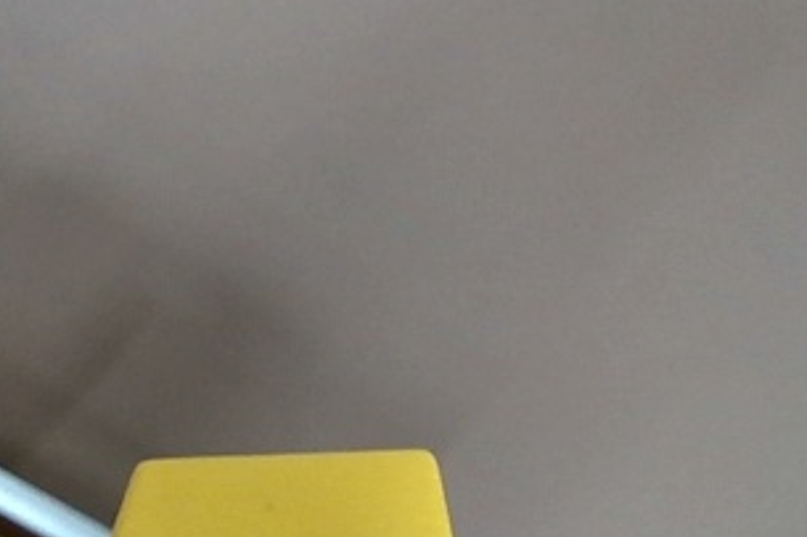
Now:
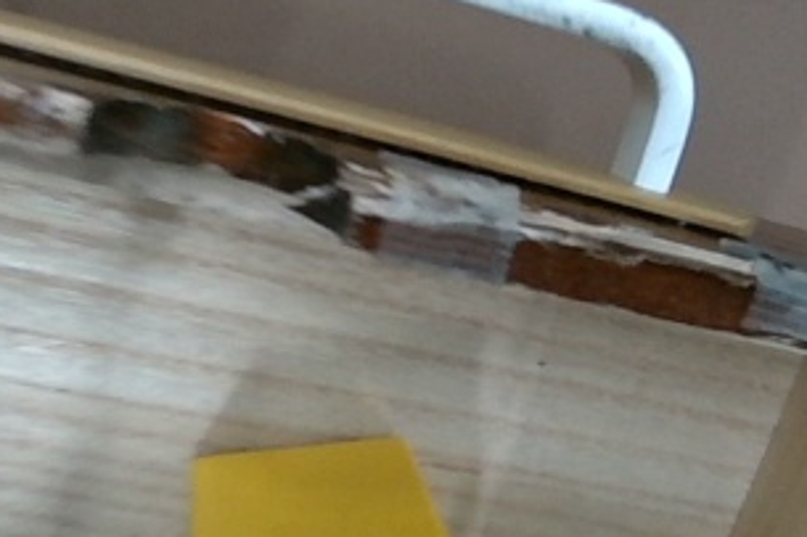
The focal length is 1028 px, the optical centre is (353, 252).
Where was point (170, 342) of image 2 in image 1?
out of view
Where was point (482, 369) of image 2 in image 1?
out of view
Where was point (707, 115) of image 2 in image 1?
hidden
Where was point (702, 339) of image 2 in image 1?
out of view
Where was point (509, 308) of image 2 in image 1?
out of view
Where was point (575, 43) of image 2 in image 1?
hidden
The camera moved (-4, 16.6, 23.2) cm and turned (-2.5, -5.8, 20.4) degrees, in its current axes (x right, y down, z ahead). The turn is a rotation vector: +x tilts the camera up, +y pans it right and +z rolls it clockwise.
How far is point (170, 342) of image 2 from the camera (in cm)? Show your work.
In image 1: out of view, so can't triangulate
Estimated depth ≈ 22.0 cm
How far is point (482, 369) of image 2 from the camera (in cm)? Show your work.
In image 1: out of view, so can't triangulate
Estimated depth ≈ 23.3 cm
